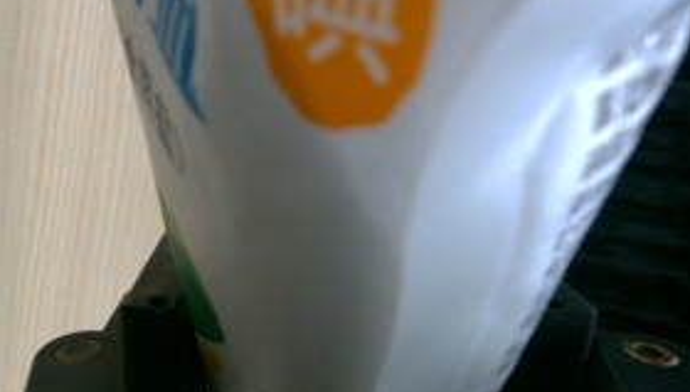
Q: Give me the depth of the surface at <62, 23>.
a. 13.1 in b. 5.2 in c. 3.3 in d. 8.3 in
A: d. 8.3 in
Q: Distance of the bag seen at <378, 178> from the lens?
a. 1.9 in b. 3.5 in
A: a. 1.9 in
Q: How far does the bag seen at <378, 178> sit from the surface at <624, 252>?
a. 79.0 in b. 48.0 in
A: a. 79.0 in
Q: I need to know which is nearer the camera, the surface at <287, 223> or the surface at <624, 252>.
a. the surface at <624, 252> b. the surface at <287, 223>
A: b. the surface at <287, 223>
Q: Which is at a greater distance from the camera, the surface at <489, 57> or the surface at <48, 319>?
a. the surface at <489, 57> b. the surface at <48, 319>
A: b. the surface at <48, 319>
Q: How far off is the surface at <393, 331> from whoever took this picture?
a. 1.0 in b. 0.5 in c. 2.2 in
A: c. 2.2 in
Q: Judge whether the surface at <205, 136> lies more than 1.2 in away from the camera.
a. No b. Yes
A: b. Yes
